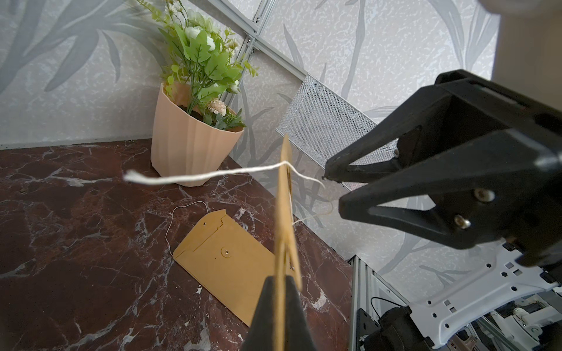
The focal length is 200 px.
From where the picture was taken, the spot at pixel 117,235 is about 335 mm away.
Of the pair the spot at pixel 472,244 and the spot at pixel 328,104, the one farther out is the spot at pixel 328,104.
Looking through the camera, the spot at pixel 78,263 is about 280 mm away.
